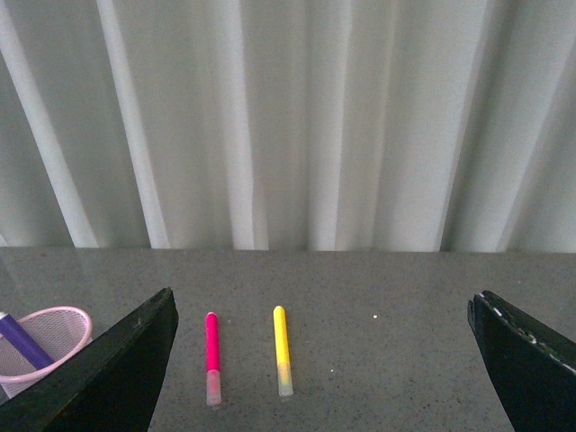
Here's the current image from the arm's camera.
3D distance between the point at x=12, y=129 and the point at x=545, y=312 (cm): 88.4
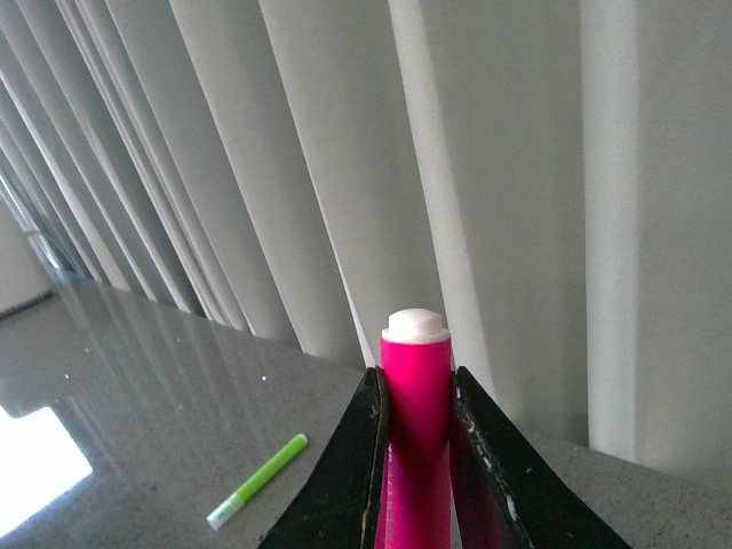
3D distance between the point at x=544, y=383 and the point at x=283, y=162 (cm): 40.5
